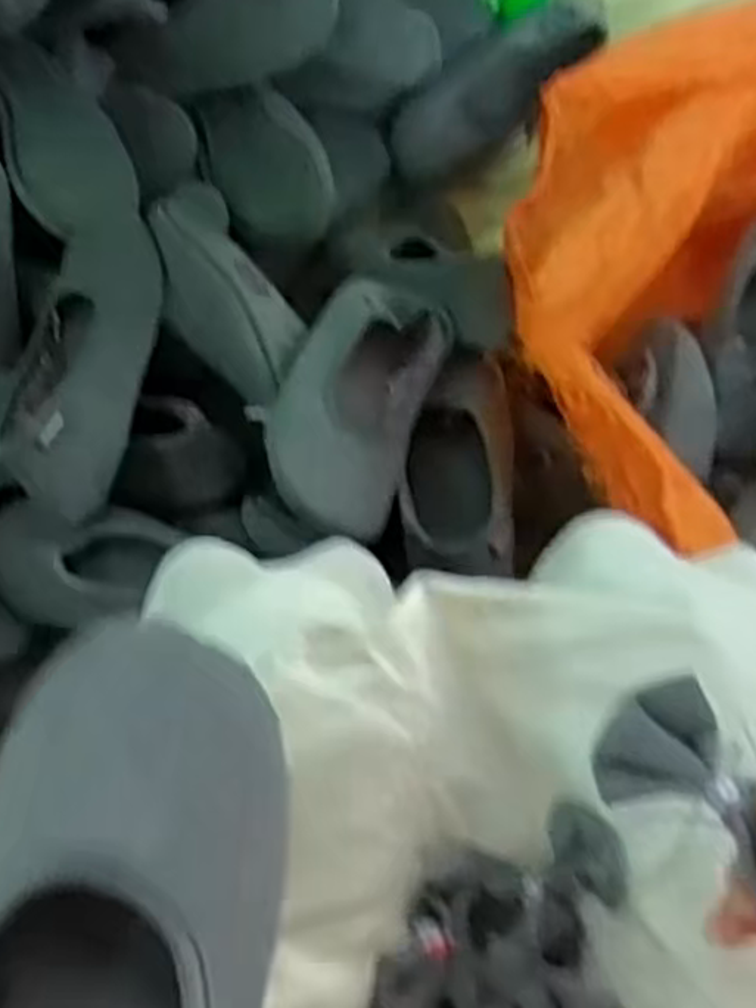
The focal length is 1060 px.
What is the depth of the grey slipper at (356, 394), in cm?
73.3
